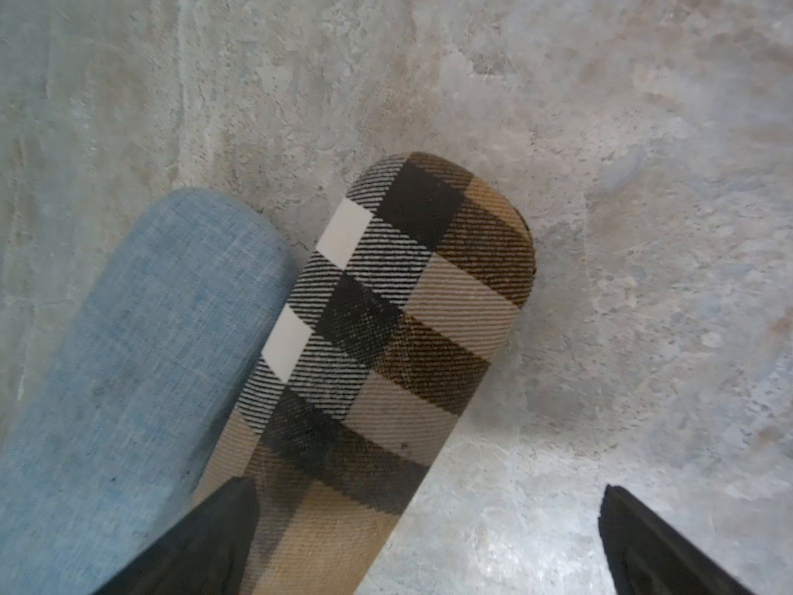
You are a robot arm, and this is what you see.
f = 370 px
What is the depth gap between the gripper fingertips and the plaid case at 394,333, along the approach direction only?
1.8 cm.
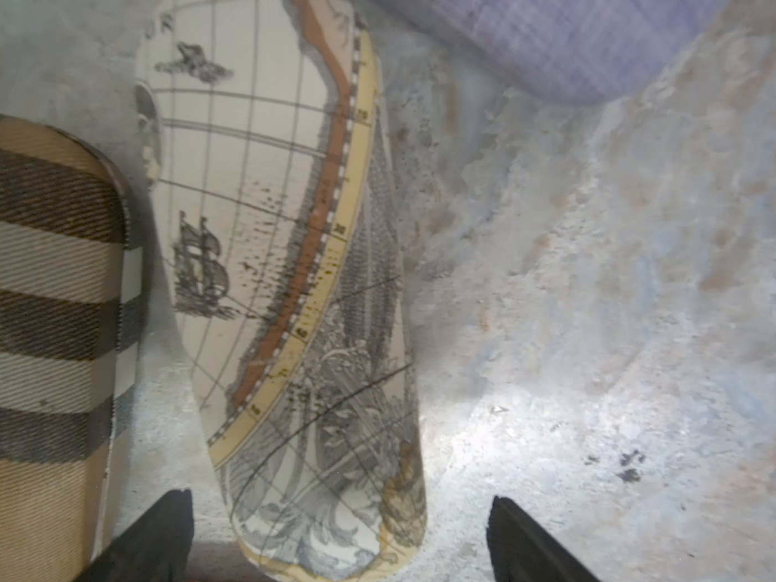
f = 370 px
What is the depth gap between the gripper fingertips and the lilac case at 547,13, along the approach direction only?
3.5 cm.
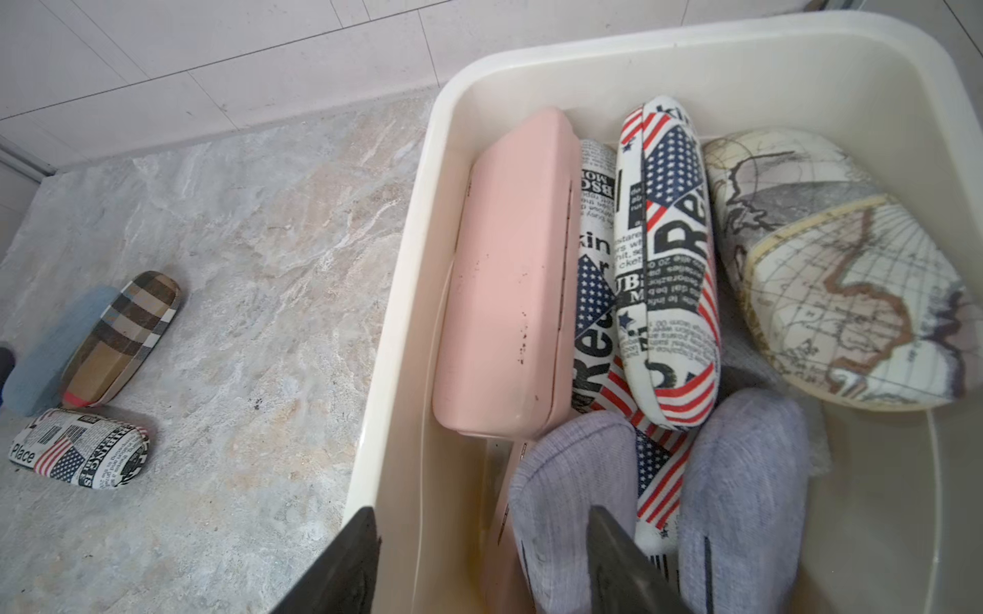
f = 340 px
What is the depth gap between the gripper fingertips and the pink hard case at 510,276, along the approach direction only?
9.3 cm.
